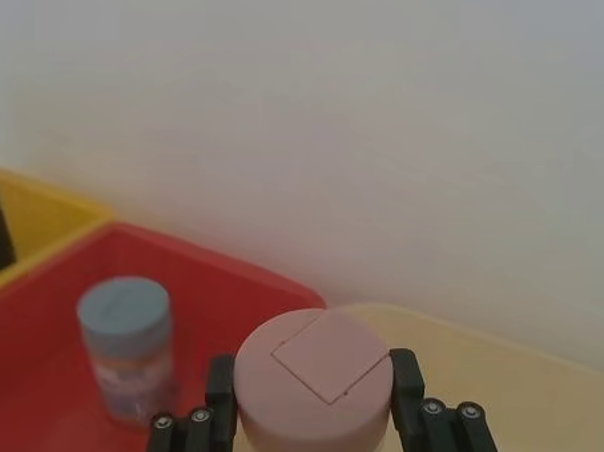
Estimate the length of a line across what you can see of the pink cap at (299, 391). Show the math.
Physical span ≈ 4.6 cm
Opposite edges: (236, 391), (390, 391)
Span in pixels = 390 - 236 = 154 px
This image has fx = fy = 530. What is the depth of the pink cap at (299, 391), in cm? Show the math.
Depth = focal length · physical span / span in pixels = 530 · 4.6 / 154 = 15.8 cm
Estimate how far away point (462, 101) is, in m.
0.262
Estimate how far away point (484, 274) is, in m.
0.314
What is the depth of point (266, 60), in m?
0.307
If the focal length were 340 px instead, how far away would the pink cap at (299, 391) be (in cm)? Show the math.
Depth = focal length · physical span / span in pixels = 340 · 4.6 / 154 = 10.2 cm
